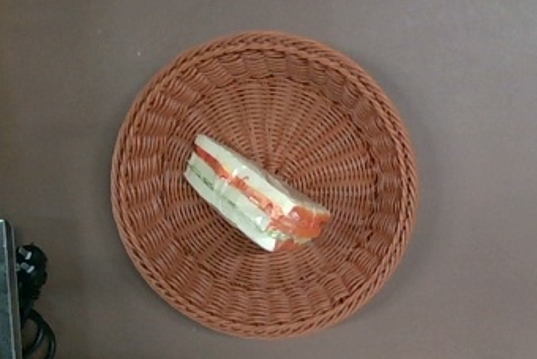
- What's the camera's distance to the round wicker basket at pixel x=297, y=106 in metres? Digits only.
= 0.607
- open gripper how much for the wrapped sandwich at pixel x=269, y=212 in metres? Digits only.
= 0.055
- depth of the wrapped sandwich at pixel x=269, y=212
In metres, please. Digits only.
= 0.524
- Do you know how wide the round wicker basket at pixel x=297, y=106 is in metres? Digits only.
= 0.291
